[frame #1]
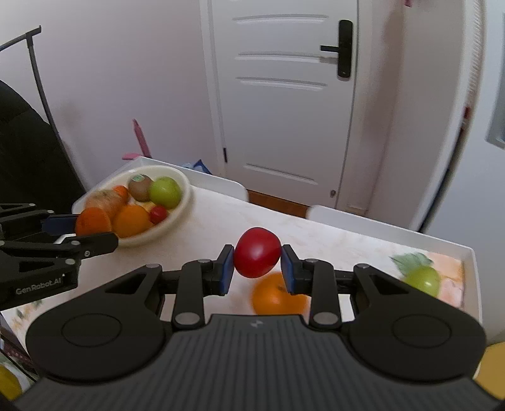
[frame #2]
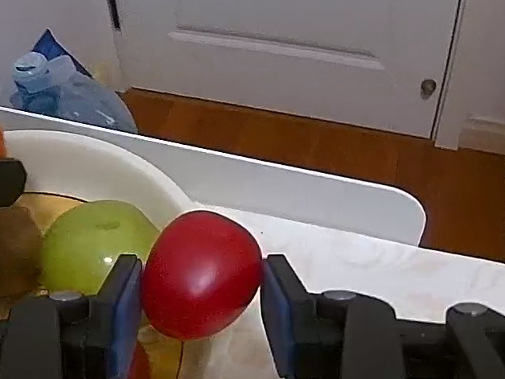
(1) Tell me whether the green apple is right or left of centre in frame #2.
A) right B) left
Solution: B
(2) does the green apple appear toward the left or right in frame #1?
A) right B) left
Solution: B
